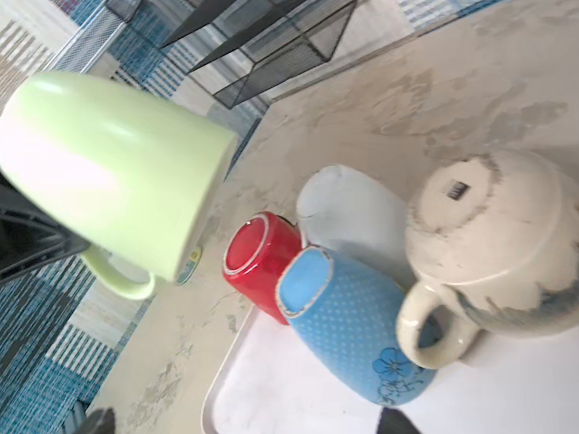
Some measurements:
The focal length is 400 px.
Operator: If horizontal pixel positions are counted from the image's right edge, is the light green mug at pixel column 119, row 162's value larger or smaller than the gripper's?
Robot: larger
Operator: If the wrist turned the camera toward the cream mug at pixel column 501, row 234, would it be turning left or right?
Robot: right
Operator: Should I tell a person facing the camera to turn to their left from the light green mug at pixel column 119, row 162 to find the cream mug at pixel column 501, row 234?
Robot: yes
